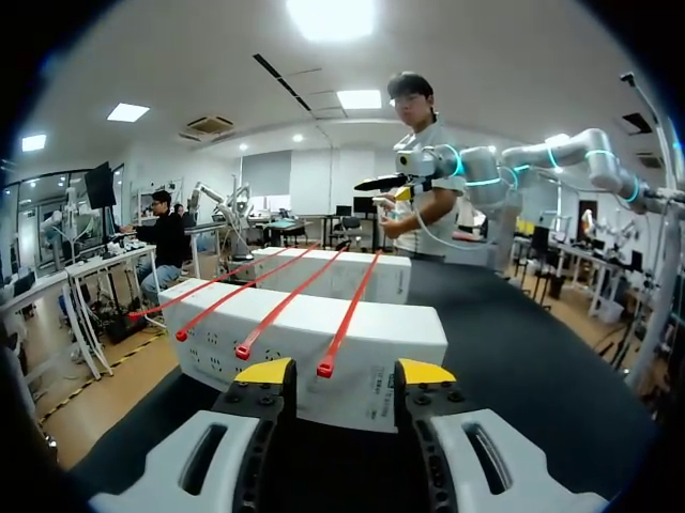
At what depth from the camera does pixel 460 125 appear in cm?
311.7

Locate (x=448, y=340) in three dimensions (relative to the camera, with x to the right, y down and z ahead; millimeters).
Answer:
(162, 122, 323)

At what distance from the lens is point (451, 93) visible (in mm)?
2123

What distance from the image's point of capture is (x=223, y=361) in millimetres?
180

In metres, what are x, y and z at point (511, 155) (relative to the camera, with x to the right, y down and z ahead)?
(0.641, -0.428, 0.641)

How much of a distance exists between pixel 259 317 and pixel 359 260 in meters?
0.23

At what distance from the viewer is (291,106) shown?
2.82 meters

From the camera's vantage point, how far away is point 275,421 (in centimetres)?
6.6

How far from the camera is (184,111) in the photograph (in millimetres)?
2149

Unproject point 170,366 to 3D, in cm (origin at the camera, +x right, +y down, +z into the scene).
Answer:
(-120.0, 69.1, 106.9)

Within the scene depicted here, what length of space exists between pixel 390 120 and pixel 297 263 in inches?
155.02

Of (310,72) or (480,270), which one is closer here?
(480,270)

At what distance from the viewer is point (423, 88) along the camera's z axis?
2.134ft

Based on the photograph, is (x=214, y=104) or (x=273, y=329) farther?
(x=214, y=104)

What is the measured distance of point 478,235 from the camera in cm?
172.8

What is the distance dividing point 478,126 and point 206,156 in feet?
19.18

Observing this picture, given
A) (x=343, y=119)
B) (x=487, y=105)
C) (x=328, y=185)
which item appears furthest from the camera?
(x=328, y=185)

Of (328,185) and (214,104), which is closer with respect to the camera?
(214,104)

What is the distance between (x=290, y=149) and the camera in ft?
16.19

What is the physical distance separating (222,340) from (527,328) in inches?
19.38

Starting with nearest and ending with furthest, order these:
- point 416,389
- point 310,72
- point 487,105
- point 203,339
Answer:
point 416,389, point 203,339, point 310,72, point 487,105

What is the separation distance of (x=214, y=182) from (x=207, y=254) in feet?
6.02

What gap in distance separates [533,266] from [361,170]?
4.25 metres
